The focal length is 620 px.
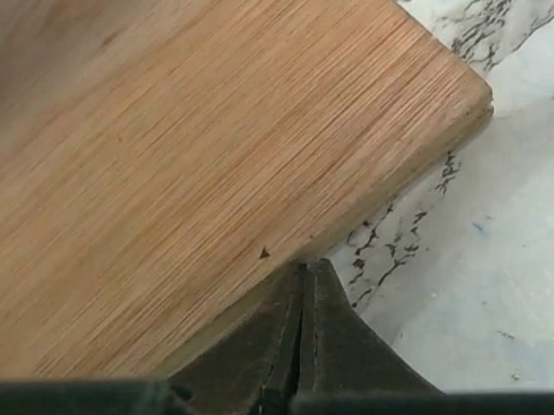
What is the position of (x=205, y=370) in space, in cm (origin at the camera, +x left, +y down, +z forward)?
(1.0, 2.3, 8.8)

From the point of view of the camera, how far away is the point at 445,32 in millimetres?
162

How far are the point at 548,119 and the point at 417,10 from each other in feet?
0.159

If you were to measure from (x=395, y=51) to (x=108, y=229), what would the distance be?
8.9 cm

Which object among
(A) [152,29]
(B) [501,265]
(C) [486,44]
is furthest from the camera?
(A) [152,29]

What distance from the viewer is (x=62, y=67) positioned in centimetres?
19.0

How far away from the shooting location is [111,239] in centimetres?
17.0

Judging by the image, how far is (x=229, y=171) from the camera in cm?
16.3

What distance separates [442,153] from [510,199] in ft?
0.066

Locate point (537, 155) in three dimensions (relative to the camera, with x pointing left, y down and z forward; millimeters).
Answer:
(-62, -12, 143)

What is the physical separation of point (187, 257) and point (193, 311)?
1.4 centimetres

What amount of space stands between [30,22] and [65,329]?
0.318 ft

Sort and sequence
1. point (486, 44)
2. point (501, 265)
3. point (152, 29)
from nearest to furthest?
point (501, 265) → point (486, 44) → point (152, 29)

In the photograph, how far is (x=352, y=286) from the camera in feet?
0.481

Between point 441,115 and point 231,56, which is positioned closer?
point 441,115

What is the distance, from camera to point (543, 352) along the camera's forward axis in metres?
0.128

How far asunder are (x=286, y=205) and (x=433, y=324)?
0.046 metres

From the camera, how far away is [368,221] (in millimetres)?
151

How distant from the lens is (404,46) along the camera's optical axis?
15.6cm

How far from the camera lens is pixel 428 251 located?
14.3 cm

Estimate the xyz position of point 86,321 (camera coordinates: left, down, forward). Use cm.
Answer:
(4.9, 3.0, 16.7)

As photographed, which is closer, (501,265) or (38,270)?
(501,265)

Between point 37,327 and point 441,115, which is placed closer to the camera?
point 441,115
